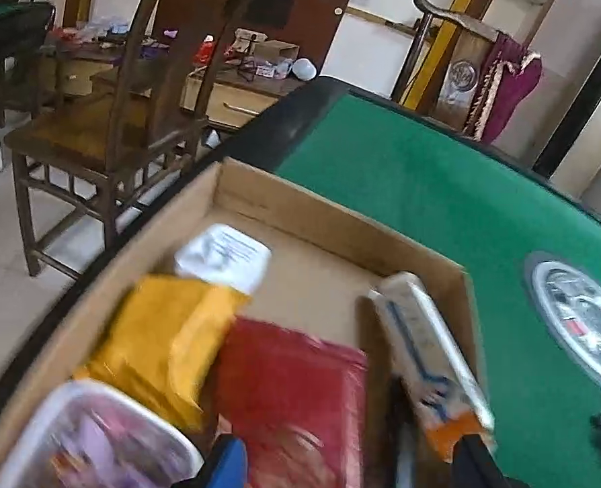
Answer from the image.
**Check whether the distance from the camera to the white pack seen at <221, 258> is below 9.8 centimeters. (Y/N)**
N

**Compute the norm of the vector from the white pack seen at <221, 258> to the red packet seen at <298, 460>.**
around 12 centimeters

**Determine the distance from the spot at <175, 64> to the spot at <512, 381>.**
around 89 centimeters

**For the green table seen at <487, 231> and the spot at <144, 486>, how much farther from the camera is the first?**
around 33 centimeters

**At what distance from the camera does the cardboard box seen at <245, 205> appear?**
around 32 centimeters

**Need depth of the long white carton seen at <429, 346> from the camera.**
around 23 centimeters

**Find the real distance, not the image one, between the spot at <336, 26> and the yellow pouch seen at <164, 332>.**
around 231 centimeters

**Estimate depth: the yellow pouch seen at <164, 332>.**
around 18 centimeters

